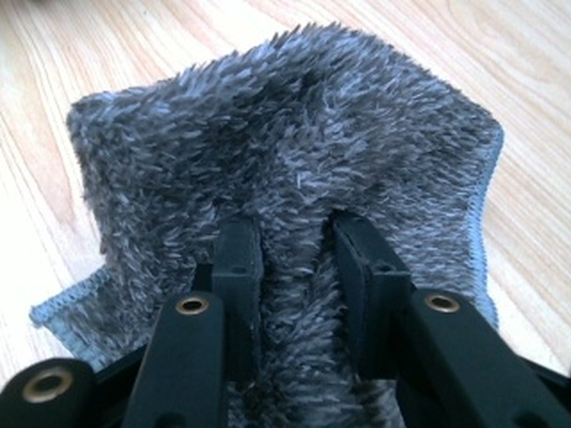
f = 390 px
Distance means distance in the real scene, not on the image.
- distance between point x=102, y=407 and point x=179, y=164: 5.0 cm.
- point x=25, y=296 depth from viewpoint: 12.8 cm.
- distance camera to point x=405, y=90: 9.6 cm.
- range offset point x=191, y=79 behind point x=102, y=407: 2.9 cm.
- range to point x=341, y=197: 9.5 cm.
